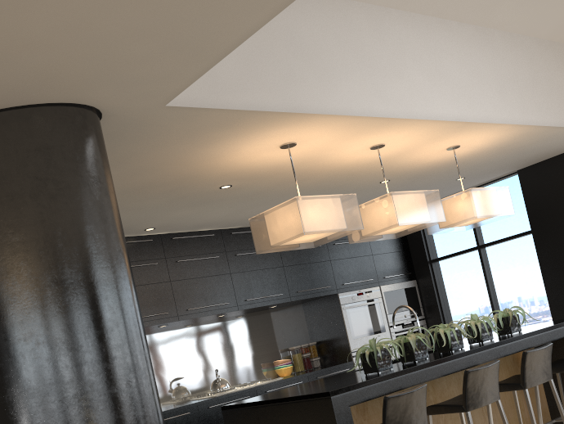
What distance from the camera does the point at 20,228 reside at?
3436mm

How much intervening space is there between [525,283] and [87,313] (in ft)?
20.0

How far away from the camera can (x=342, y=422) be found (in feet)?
13.2

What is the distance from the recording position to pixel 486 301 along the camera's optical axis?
28.3 feet

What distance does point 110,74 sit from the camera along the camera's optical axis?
134 inches

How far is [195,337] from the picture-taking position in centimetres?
794

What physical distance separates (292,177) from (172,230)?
1.70 m

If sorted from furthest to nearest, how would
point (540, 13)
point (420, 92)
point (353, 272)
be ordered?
point (353, 272)
point (540, 13)
point (420, 92)

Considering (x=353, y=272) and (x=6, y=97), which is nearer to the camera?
(x=6, y=97)

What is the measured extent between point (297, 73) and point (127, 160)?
1.19 metres

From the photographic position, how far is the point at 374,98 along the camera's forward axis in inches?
195

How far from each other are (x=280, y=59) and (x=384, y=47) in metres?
0.99

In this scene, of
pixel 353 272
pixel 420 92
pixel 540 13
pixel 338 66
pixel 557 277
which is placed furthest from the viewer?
pixel 353 272

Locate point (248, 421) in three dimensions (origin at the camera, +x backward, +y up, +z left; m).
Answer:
(-4.66, -1.37, 0.22)

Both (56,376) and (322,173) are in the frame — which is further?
(322,173)

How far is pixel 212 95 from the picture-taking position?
413 centimetres

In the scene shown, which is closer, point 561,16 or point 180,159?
point 180,159

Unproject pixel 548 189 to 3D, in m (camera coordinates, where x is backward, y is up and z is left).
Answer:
(-7.83, 0.25, -2.92)

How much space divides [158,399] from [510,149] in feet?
15.2

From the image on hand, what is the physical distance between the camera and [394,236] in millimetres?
5941

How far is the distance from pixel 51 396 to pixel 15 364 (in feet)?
0.75

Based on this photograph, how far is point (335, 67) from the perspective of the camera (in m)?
4.81

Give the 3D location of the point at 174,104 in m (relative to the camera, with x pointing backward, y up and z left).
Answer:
(-3.96, 0.56, 0.56)
